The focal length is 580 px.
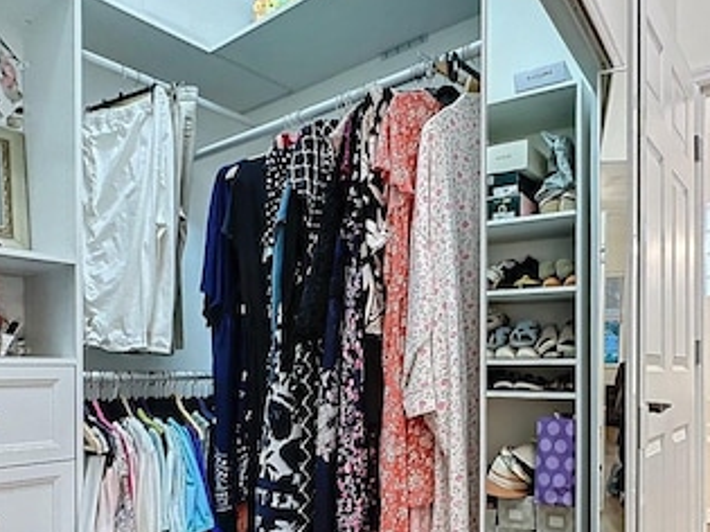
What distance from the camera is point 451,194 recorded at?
1.24 meters

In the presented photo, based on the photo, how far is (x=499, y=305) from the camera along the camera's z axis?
115 cm

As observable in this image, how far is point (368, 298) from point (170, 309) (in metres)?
0.77

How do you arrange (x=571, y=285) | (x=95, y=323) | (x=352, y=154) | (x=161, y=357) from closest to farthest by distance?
(x=571, y=285) → (x=352, y=154) → (x=95, y=323) → (x=161, y=357)

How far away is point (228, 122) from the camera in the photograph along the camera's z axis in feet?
7.87

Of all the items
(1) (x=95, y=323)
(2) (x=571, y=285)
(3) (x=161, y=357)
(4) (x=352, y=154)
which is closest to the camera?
(2) (x=571, y=285)

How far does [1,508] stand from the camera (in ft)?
4.64

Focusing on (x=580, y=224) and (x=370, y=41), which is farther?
(x=370, y=41)

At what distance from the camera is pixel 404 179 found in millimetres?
1283

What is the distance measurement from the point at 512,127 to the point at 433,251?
0.95 feet

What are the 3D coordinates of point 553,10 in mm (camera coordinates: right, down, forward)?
(391, -479, 1165)

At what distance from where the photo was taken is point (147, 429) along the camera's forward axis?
165 cm

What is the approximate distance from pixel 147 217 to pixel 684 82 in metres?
1.54

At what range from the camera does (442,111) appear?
131cm

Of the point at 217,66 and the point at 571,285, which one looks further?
the point at 217,66

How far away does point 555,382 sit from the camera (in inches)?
42.4

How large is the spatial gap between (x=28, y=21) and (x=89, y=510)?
51.3 inches

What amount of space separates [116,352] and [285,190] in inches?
30.1

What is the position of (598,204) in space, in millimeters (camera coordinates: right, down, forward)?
(453, -111, 1046)

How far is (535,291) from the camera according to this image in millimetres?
1127

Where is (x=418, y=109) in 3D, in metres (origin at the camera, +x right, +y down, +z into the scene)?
(0.15, -0.33, 1.34)

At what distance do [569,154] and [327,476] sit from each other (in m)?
0.83

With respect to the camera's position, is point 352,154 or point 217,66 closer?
point 352,154
